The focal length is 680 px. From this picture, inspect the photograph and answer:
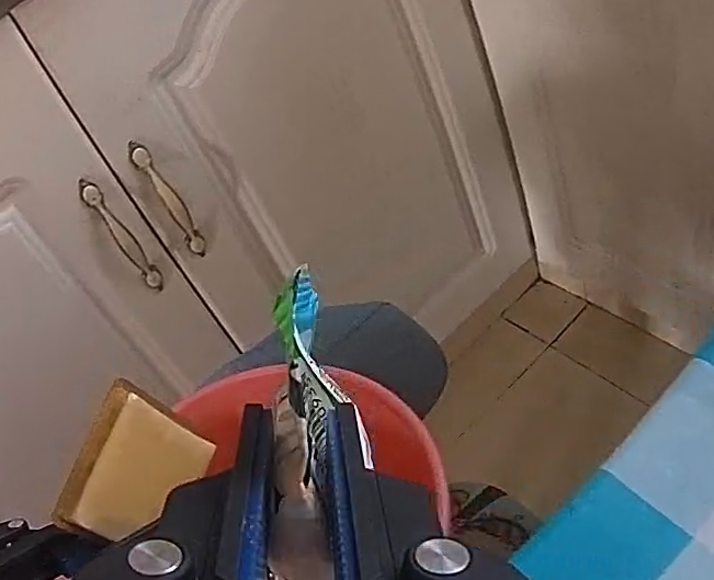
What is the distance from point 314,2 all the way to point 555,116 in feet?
0.98

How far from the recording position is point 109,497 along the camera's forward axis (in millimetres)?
226

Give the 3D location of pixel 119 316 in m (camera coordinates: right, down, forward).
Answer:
(-0.219, 0.026, 0.598)

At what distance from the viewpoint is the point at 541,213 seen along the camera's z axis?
2.850ft

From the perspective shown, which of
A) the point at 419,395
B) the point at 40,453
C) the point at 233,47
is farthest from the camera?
the point at 40,453

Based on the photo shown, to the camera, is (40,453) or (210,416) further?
(40,453)

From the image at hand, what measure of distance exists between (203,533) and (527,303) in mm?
975

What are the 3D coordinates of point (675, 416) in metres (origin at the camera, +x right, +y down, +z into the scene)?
(0.112, 0.045, 0.216)

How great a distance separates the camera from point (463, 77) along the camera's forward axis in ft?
2.40

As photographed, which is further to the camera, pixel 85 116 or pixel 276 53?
pixel 276 53

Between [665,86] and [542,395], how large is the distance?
1.599ft

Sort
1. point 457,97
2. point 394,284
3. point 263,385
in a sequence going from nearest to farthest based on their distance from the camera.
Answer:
point 263,385 < point 457,97 < point 394,284

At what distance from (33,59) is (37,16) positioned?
34mm

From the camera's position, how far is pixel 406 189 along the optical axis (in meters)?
0.75

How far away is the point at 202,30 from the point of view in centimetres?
52.9

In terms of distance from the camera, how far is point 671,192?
0.64m

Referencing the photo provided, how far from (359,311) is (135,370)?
274 millimetres

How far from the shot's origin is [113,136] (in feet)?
1.72

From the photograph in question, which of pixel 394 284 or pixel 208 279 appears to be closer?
pixel 208 279

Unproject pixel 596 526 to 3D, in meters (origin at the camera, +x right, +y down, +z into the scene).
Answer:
(0.078, 0.077, 0.199)

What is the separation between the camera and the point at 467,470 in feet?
2.89

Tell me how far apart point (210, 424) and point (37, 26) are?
32.4 cm

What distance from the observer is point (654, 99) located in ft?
1.88
